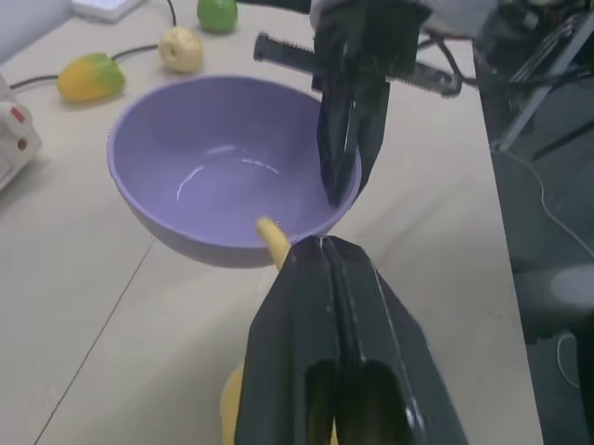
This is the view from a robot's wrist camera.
[request] I'd like the distance from the camera to pixel (x=447, y=221). Measure in cm.
[reply] 41.1
[request] Given 9 cm, is pixel (x=332, y=325) nearer the camera than that? (yes/no)
[reply] yes
[request] Camera distance of pixel (x=199, y=166)? Measure in cm.
[reply] 22.9
[request] Next: pixel (x=185, y=182) or pixel (x=138, y=62), which is closer to the camera?
[reply] pixel (x=185, y=182)
[request] Which is at less depth: pixel (x=504, y=319) or pixel (x=279, y=181)?
[reply] pixel (x=279, y=181)
[request] how far away is pixel (x=332, y=325) from pixel (x=279, y=181)
Measure in cm.
[reply] 17.7
[request] If you stretched a string from pixel (x=199, y=166) straight to pixel (x=138, y=62), how long would it be? Measure in cm.
[reply] 43.3
